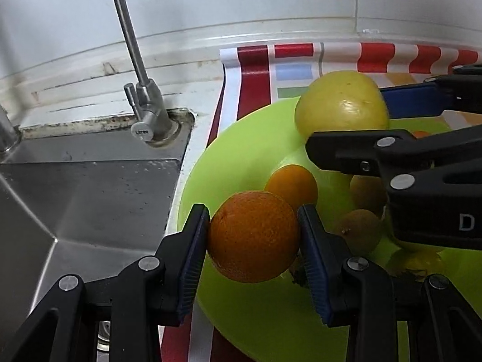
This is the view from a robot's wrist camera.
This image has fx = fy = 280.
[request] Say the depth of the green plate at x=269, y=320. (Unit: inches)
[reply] That's 4.4 inches.
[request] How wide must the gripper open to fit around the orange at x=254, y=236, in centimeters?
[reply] About 3.6 centimeters across.
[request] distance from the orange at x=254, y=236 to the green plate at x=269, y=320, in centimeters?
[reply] approx 5.3 centimeters
